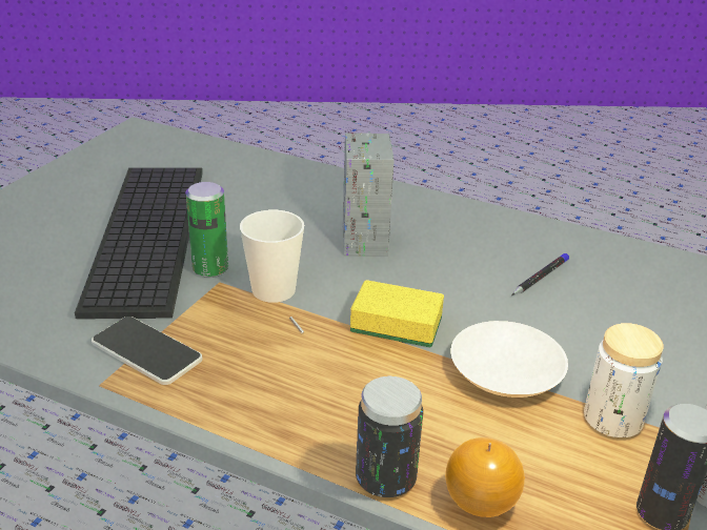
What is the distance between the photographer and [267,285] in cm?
116.8

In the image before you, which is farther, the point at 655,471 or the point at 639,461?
the point at 639,461

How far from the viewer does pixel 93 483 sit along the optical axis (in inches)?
79.86

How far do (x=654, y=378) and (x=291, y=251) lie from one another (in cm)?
48.6

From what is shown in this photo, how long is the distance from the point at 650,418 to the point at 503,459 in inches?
10.31

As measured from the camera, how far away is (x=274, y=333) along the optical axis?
1.128 m

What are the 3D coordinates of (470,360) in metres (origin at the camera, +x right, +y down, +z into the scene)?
(0.150, 0.122, 1.083)

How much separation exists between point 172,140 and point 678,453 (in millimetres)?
1130

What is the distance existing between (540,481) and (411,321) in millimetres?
270

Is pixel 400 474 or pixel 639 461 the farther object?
pixel 639 461

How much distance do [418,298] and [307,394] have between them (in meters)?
0.213

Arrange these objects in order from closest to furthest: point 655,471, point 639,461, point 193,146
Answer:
point 655,471 → point 639,461 → point 193,146

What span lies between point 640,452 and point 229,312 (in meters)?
0.555

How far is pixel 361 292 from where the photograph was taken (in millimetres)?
1145

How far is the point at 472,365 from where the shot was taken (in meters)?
1.077

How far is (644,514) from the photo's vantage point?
0.874 meters

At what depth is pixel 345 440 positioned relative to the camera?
3.171 ft

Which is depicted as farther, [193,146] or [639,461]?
[193,146]

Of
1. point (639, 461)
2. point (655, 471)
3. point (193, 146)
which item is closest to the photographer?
point (655, 471)

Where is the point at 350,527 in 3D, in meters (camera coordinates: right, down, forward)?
(-0.006, 0.602, 1.942)

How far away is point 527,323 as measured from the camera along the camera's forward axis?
3.823 ft

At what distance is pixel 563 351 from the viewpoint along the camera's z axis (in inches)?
41.98

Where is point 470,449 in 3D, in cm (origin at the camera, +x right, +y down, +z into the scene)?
(11.9, 18.8, 86.1)
